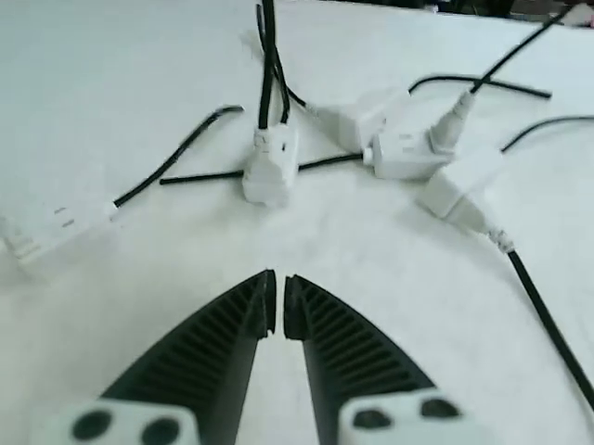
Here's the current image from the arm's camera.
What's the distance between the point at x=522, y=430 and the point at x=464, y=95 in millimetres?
Close to 171 mm.
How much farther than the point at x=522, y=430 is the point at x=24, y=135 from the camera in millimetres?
The point at x=24, y=135 is farther by 119 mm.
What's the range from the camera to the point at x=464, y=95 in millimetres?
The camera is 238 mm from the point at x=464, y=95.
